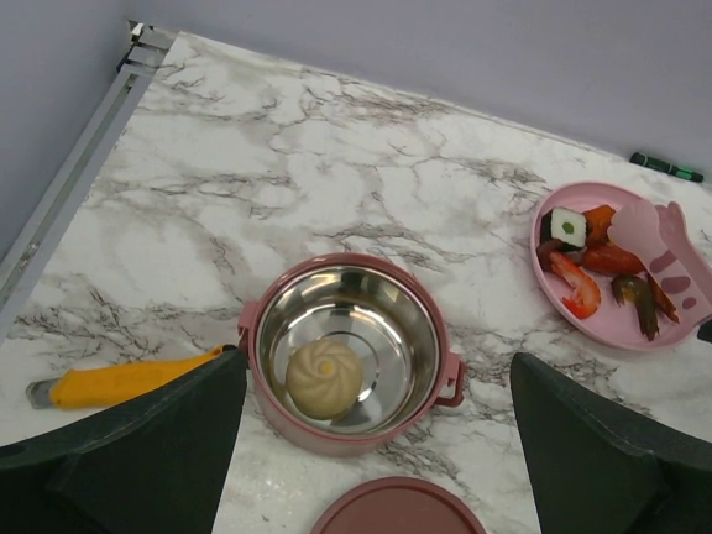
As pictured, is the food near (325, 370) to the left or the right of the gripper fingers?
left

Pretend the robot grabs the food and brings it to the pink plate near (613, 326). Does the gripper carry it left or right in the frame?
right

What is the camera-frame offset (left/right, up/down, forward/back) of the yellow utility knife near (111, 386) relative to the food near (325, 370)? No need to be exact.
left 0.15 metres, down 0.01 metres and back 0.01 metres

